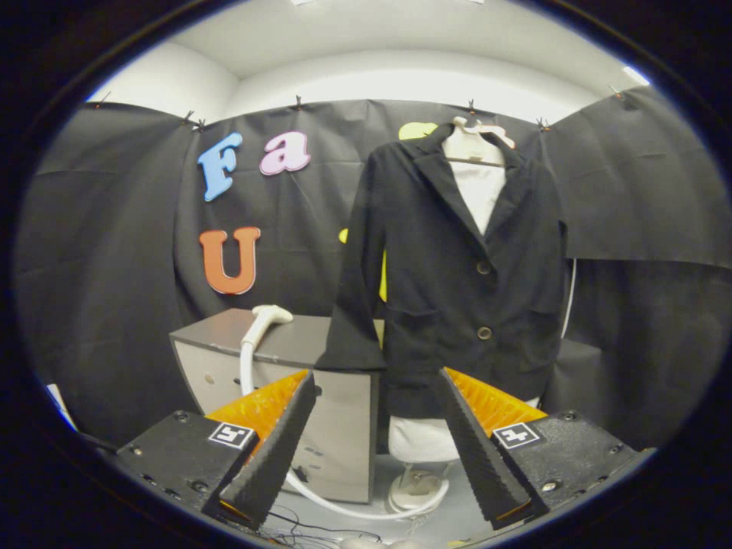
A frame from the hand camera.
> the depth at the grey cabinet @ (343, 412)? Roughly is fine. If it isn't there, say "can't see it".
roughly 41 cm
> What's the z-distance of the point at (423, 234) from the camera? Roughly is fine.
roughly 37 cm
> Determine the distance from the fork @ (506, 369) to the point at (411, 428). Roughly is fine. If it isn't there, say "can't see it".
can't see it
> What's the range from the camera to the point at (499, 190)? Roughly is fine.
roughly 37 cm
